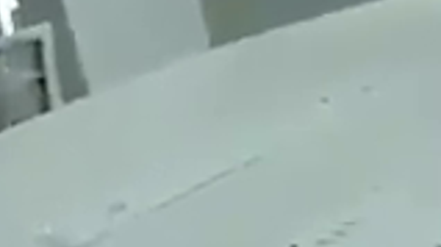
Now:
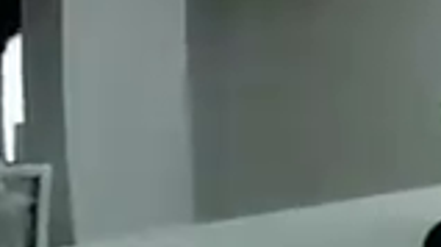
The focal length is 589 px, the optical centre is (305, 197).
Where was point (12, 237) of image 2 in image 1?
[23, 110]
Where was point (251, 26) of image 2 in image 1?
out of view
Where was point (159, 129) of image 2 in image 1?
out of view
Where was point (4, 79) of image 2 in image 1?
out of view
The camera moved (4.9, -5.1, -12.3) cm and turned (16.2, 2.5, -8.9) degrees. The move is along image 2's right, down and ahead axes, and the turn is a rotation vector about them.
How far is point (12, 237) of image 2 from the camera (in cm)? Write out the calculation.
Same point in image 1: (23, 110)
Lens distortion: too large to triangulate
Depth by eye ≈ 147.5 cm
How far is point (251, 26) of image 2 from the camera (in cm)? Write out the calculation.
Same point in image 1: out of view, so can't triangulate
Depth by eye ≈ 342.7 cm
